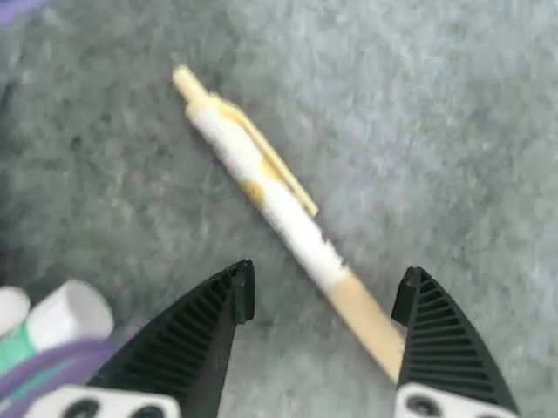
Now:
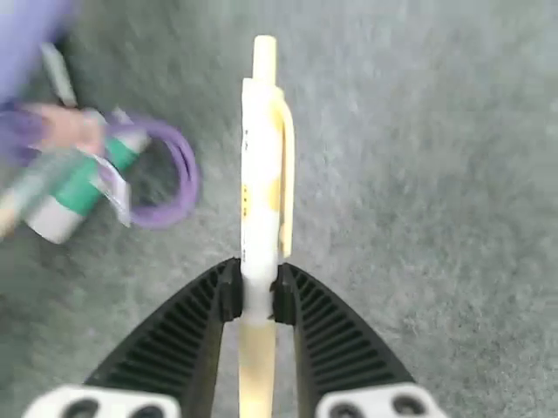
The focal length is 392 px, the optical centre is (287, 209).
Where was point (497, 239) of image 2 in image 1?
out of view
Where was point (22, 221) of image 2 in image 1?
out of view
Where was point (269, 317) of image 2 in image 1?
moved
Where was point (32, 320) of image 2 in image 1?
out of view
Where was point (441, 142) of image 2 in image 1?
out of view
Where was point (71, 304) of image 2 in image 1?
out of view
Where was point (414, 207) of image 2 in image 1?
out of view
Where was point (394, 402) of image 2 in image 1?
on the gripper
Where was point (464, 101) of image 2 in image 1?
out of view
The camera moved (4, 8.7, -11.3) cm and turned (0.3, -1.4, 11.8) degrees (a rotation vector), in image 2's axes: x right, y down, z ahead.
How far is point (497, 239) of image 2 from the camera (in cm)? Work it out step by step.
Match in image 1: out of view, so can't triangulate
Depth by eye ≈ 25.5 cm
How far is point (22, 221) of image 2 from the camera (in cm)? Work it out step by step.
Match in image 1: out of view, so can't triangulate
Depth by eye ≈ 23.2 cm
